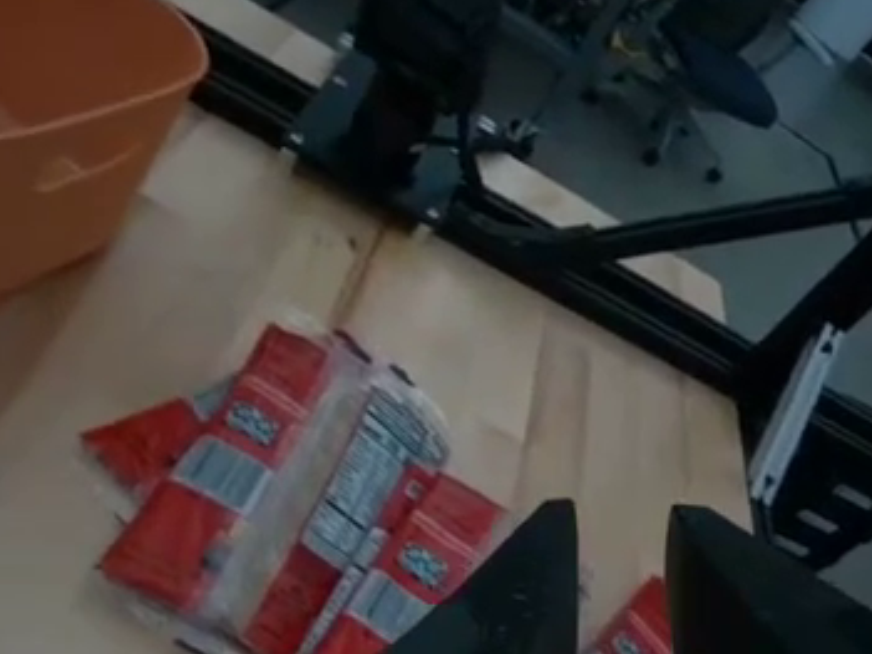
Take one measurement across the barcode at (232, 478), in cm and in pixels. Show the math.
True span: about 3.7 cm
Opposite edges: (185, 454), (260, 493)
Span in the image = sqrt((260 - 185)^2 + (493 - 454)^2) = 85 px
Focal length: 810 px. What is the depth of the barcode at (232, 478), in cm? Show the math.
Distance from the camera = focal length * true span / span in the image = 810 * 3.7 / 85 = 35.3 cm
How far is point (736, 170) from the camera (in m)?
3.542
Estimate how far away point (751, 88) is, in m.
3.165
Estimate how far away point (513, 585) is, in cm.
7.8
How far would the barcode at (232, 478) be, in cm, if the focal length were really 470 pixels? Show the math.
Distance from the camera = focal length * true span / span in the image = 470 * 3.7 / 85 = 20.5 cm
